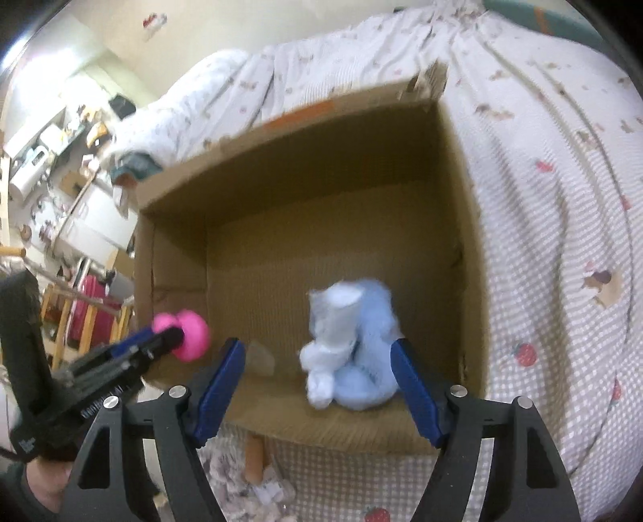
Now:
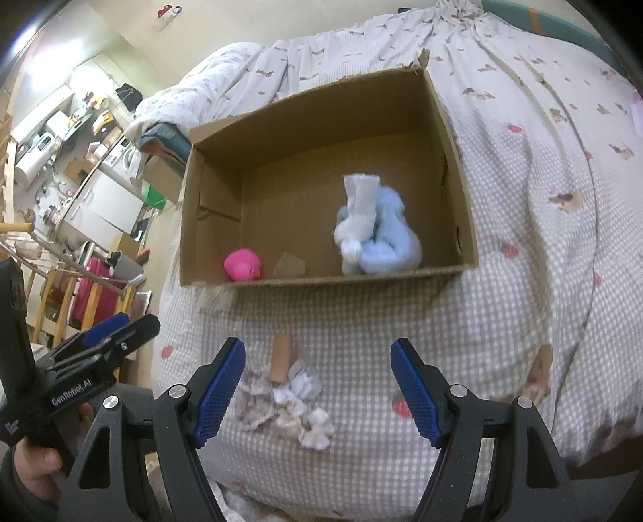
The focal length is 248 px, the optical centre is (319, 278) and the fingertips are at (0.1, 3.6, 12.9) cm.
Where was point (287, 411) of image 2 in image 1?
[261, 515]
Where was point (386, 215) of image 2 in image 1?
[367, 340]
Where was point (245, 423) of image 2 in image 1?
[227, 511]
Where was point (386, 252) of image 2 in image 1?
[364, 388]
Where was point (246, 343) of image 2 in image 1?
[221, 433]
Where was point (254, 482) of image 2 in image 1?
out of view
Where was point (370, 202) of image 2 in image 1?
[347, 329]
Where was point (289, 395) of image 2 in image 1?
[266, 495]
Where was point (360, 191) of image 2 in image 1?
[333, 316]
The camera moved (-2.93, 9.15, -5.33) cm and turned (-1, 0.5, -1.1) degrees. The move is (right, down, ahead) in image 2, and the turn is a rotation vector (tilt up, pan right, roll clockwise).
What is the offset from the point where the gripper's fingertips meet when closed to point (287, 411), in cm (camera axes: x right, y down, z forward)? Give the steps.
Match in image 1: (261, 515)
Lens distortion: too large to triangulate
Depth by eye ≈ 19.4 cm
Right of the camera ≈ -2.9 cm
Down from the camera ≈ 11.7 cm
Offset = (right, down, depth) − fingertips = (-2.9, 11.7, 19.4) − (0.1, 3.6, 12.9) = (-3.0, 8.1, 6.5) cm
Would closing now pinch that exact spot? no
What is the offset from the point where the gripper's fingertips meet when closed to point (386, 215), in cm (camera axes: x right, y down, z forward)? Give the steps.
Match in image 1: (367, 340)
Lens distortion: small
Without the rotation = (367, 340) rotated by (1, -0.5, 1.1) degrees = (363, 336)
Parallax in y = 336 − 215 = 121 px
Pixels from centre = 336 − 278 = 58 px
Depth = (focal length × move down − pixels from centre × move ahead) ÷ parallax = (248 × 9.15 − 58 × (-5.33)) ÷ 121 = (2269.2 − (-309.14)) ÷ 121 = 2578.34 ÷ 121 = 21.3 cm
Right of the camera ≈ 6.0 cm
Down from the camera ≈ -5.7 cm
Offset = (right, down, depth) − fingertips = (6.0, -5.7, 21.3) − (0.1, 3.6, 12.9) = (5.9, -9.3, 8.4) cm
Would closing now pinch that exact spot? no
